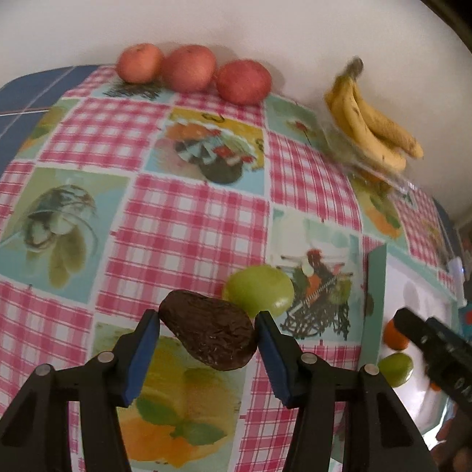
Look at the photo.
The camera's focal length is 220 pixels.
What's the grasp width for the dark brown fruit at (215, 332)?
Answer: The dark brown fruit at (215, 332) has a width of 33 millimetres.
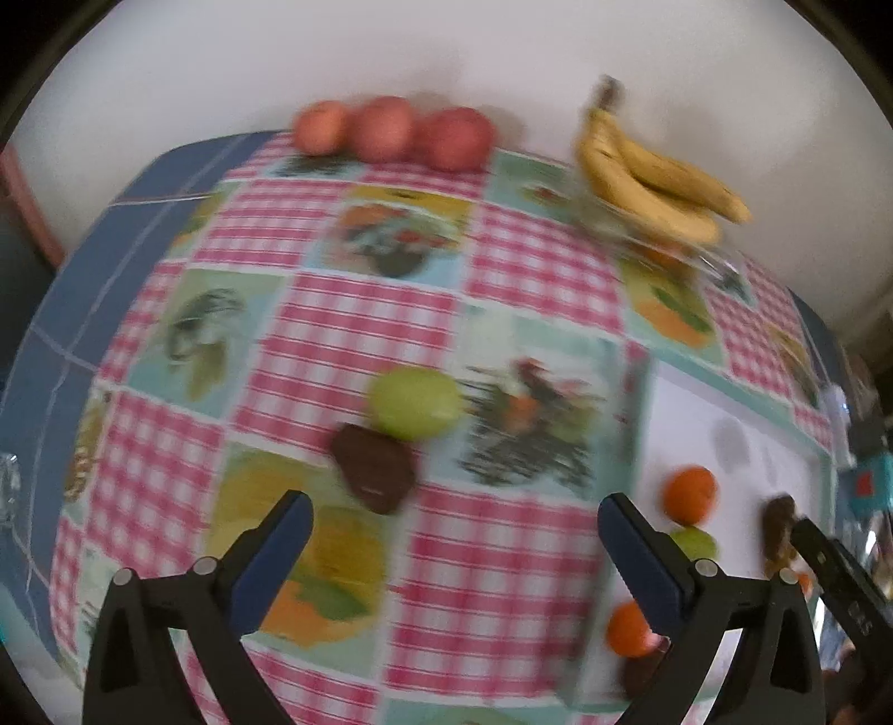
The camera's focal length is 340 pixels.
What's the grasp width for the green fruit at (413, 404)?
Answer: The green fruit at (413, 404) has a width of 47 millimetres.
